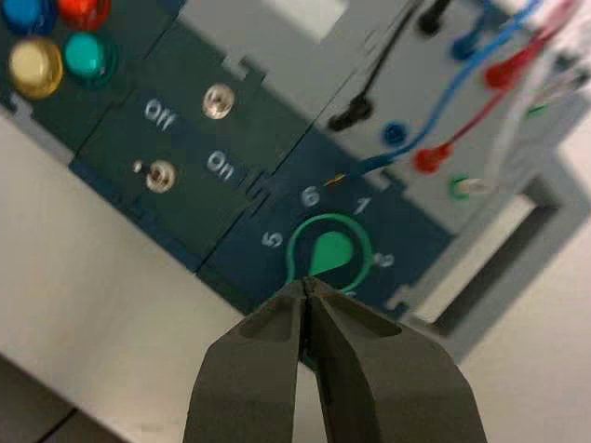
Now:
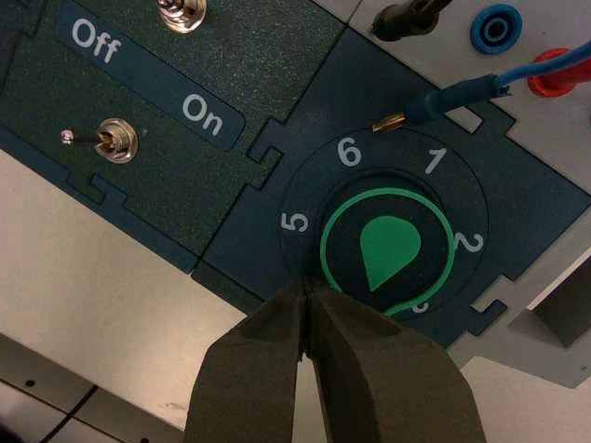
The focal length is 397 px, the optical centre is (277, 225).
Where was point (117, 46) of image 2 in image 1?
[173, 119]
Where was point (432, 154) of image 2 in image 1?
[359, 202]
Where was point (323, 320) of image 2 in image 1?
on the gripper
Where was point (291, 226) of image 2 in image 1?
[270, 242]
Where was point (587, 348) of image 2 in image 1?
[460, 338]
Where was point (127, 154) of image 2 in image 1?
[166, 186]
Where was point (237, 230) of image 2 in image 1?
[233, 242]
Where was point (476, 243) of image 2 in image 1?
[388, 260]
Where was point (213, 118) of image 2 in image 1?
[227, 168]
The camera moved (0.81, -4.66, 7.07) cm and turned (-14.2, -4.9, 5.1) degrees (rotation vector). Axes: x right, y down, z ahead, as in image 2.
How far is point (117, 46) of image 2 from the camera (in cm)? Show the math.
Same point in image 1: (173, 119)
Lens distortion: small
With the camera's turn undone = (173, 119) rotated by (14.2, 4.9, -5.1) degrees = (186, 17)
Parallax in x = 186 - 117 = 69 px
Pixels from centre = 186 - 277 = -91 px
Depth = (focal length · move right - pixels from centre · move ahead) / parallax = (397 · 0.81 - (-91) · 7.07) / 69 = (321.57 - (-643.37)) / 69 = 964.94 / 69 = 14.0 cm
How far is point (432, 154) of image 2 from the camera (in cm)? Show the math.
Same point in image 1: (359, 202)
Lens distortion: small
With the camera's turn undone = (359, 202) rotated by (14.2, 4.9, -5.1) degrees = (393, 89)
Parallax in y = 89 - 154 = -65 px
Pixels from centre = 89 - 225 = -136 px
Depth = (focal length · move down - pixels from centre · move ahead) / parallax = (397 · (-4.66) - (-136) · 7.07) / (-65) = (-1850.02 - (-961.52)) / (-65) = -888.5 / (-65) = 13.7 cm
